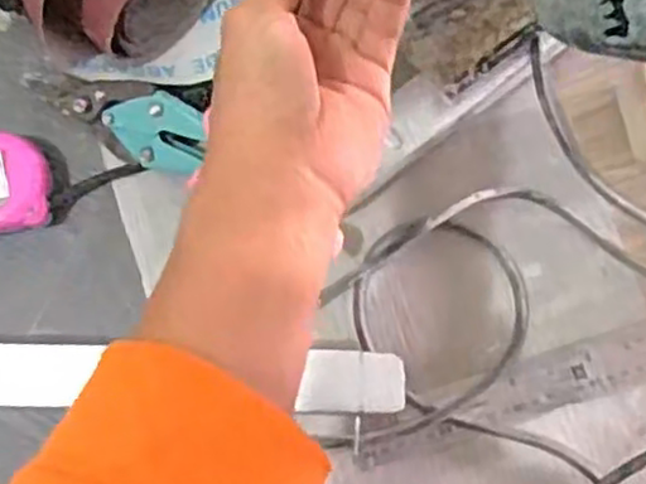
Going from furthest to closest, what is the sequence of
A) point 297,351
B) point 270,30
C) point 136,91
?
point 136,91 > point 270,30 > point 297,351

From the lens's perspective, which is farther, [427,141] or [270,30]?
[427,141]

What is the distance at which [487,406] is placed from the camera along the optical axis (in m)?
0.558

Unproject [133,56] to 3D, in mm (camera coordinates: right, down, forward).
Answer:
(-124, -121, 555)

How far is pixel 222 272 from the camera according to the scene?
0.315 meters

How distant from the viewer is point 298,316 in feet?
1.057

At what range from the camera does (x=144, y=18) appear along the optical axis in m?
0.567

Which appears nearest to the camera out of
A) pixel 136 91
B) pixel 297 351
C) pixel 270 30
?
pixel 297 351

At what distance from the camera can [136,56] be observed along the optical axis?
0.557 m

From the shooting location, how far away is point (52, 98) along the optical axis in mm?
559

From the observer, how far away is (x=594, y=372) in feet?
1.858

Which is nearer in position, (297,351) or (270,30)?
(297,351)

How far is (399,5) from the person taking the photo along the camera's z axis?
37.5cm

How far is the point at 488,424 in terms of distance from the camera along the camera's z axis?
0.555m

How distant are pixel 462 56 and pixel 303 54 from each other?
0.690 ft

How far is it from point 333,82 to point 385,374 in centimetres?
20.3

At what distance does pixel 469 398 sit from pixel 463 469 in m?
0.044

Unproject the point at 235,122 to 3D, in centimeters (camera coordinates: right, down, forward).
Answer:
(-3.5, -4.8, 34.4)

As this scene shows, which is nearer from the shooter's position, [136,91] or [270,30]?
[270,30]

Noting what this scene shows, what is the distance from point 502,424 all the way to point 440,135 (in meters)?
0.186

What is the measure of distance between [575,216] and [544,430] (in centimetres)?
14.0

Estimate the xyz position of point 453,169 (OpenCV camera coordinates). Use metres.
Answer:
(0.085, -0.048, 0.579)

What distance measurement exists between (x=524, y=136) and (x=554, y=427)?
0.189 m
